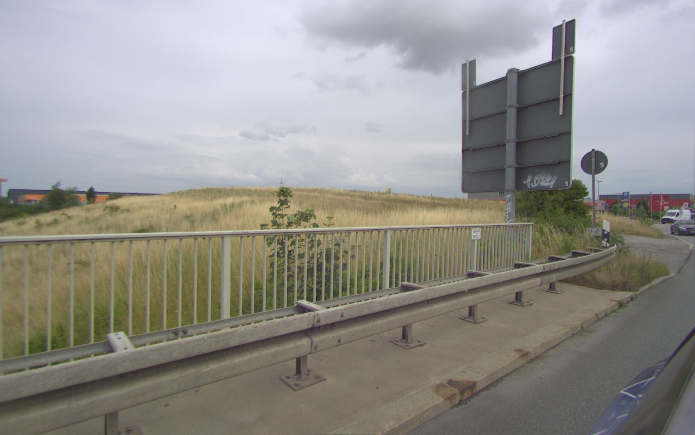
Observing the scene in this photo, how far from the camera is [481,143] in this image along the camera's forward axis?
39.9 ft

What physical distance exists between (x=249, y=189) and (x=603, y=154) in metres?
48.4

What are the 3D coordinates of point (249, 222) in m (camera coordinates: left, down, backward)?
(4.85, 0.44, -18.60)

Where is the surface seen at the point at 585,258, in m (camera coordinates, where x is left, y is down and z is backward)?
(-4.13, 0.74, -6.12)

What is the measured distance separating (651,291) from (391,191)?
49548 mm

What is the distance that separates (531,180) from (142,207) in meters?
42.5

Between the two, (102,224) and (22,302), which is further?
(102,224)

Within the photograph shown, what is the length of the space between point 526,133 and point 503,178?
1442 mm

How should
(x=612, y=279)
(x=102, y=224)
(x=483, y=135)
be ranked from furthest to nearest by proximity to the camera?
(x=102, y=224)
(x=483, y=135)
(x=612, y=279)

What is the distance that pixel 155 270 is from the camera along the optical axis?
14889 mm

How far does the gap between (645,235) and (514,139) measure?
20.4 metres

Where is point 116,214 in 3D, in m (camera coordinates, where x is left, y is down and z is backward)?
(23.99, 0.06, -38.14)

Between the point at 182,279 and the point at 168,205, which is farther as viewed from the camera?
the point at 168,205

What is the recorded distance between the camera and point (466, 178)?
41.7 feet

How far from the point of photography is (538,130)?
10489 millimetres

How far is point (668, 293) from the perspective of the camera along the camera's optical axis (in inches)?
267

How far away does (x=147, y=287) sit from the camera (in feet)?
46.8

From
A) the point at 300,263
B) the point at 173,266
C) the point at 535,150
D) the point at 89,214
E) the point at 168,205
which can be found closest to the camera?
the point at 300,263

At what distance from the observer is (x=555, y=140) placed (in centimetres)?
1002

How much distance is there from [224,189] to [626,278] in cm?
5430

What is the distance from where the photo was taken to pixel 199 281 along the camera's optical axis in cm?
1241

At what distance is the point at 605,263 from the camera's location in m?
7.64

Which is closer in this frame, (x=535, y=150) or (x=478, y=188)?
(x=535, y=150)
